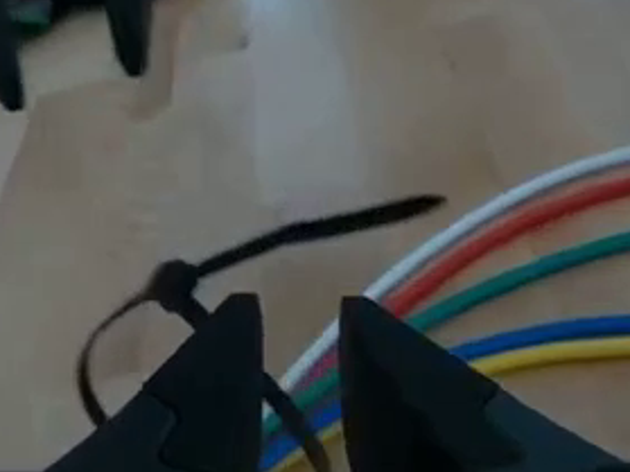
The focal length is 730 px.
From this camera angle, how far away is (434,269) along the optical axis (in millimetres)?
249

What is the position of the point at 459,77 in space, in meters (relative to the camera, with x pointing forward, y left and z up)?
(0.320, -0.060, 0.067)

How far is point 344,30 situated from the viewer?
374 mm

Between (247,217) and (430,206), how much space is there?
0.233ft

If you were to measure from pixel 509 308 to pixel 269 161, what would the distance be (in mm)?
122

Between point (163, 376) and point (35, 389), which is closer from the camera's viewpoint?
point (163, 376)

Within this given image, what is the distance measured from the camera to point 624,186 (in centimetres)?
25.4

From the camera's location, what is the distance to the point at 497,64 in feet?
1.048

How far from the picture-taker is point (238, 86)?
1.190 feet

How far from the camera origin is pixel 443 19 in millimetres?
357

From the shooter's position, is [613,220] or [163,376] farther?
[613,220]

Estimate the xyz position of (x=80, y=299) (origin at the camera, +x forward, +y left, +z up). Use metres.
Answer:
(0.283, 0.093, -0.025)

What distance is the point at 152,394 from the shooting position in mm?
73

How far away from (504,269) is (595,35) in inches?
5.09

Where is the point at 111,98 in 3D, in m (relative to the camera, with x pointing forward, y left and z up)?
(0.390, 0.111, 0.075)

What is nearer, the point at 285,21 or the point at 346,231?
the point at 346,231

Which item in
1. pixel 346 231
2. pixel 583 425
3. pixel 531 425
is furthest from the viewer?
pixel 346 231

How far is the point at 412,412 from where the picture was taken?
75mm

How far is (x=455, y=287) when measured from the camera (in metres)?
0.247

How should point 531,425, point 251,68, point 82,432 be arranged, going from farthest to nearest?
point 251,68
point 82,432
point 531,425

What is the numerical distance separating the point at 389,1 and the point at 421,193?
0.150 metres

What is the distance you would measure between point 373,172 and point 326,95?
2.42 inches

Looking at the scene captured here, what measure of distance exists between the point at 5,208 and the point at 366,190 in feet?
0.577
